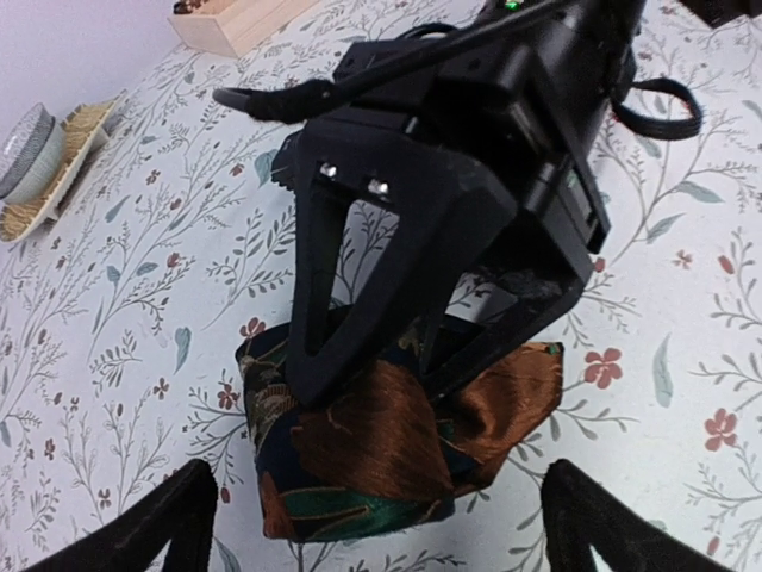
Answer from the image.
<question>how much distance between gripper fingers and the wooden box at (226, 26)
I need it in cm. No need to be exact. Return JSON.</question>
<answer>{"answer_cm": 41}</answer>
